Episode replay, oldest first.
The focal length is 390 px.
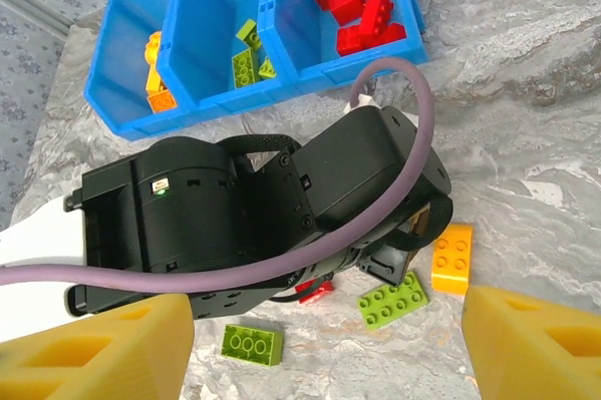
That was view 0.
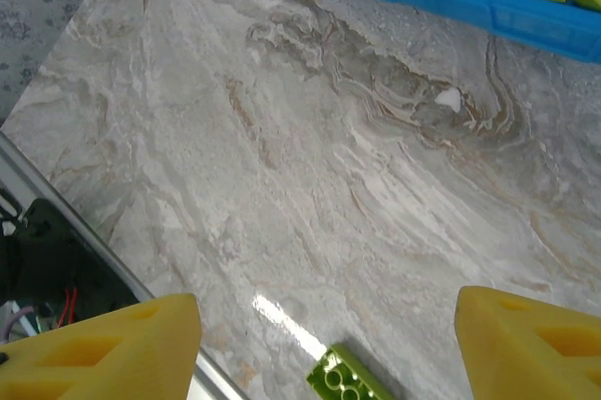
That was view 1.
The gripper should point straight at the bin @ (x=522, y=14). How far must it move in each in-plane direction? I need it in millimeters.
132 millimeters to the right / 49 millimeters up
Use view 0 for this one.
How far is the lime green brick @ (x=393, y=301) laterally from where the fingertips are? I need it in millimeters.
66 millimeters to the right
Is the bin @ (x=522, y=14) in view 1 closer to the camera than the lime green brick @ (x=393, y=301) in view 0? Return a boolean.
true
